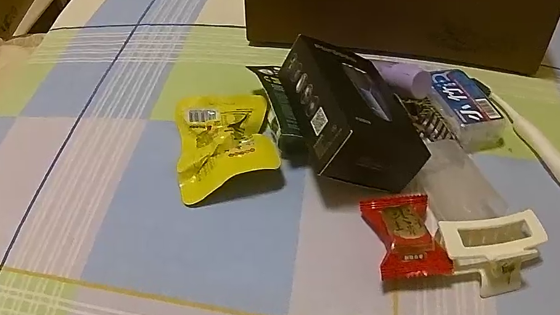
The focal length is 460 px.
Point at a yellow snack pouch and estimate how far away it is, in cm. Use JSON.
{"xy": [224, 145], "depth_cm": 35.3}
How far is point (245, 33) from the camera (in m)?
0.48
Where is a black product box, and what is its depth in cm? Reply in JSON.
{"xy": [354, 115], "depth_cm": 30.0}
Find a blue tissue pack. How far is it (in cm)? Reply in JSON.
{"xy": [464, 105], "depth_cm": 36.7}
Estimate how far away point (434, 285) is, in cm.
29.8
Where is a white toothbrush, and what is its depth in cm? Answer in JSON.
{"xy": [547, 148], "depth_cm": 35.4}
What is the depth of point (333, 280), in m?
0.30
